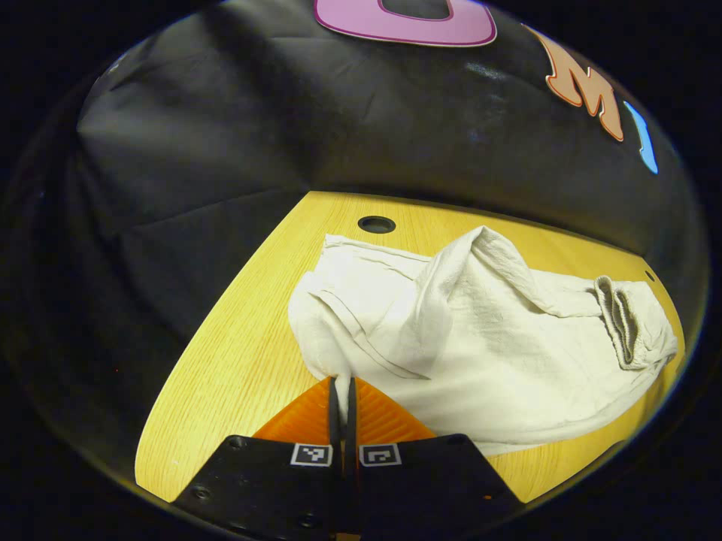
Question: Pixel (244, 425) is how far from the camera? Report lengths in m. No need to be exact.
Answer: 0.11 m

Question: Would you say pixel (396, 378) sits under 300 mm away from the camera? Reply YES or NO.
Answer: YES

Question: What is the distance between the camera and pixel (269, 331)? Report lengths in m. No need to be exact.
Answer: 0.17 m

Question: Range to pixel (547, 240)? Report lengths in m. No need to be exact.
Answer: 0.36 m

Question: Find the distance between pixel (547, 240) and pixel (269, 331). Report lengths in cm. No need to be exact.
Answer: 48 cm

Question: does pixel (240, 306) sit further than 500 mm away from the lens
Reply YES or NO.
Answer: NO

